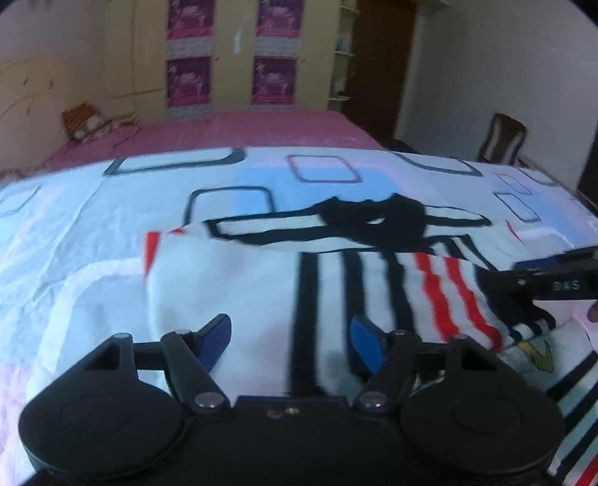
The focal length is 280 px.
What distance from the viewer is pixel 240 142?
1.219 m

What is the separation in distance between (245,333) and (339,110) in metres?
3.115

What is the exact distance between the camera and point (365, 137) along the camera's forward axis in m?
1.459

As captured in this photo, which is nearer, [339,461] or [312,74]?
[339,461]

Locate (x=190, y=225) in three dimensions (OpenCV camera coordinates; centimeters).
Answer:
(-10.3, -2.8, 26.8)

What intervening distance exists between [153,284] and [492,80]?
2971 millimetres

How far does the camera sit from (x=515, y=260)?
0.274m

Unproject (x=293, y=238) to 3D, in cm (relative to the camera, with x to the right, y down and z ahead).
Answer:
(0.1, -1.4, 27.7)

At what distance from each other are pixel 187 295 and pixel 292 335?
8.0cm

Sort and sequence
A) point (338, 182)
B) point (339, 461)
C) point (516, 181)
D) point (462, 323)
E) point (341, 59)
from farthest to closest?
point (341, 59)
point (516, 181)
point (338, 182)
point (462, 323)
point (339, 461)

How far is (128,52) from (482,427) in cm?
269.0

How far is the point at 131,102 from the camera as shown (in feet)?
6.123

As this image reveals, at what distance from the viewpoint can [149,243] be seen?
0.216m

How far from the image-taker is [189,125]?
1558 millimetres

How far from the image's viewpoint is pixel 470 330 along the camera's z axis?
0.184 m

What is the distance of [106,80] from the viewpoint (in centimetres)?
163.1

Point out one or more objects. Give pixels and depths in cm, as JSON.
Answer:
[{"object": "pillow", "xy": [86, 122], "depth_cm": 125.0}, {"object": "pink bedspread", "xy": [232, 129], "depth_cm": 137.6}, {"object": "wardrobe", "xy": [232, 56], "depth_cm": 188.9}, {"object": "black collar", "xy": [378, 221], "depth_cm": 31.6}, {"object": "wooden chair", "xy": [503, 138], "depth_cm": 177.6}, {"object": "small white garment", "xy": [243, 284], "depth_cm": 20.8}]

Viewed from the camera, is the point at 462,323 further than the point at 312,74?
No
